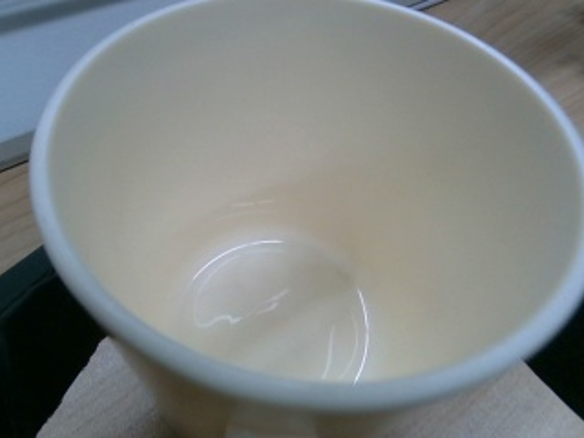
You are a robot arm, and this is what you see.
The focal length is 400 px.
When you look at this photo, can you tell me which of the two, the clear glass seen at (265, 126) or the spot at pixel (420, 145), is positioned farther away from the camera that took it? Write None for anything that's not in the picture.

None

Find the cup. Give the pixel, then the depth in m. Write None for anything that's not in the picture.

(307, 183), 0.122m

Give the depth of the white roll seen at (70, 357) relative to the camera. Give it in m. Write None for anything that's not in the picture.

None

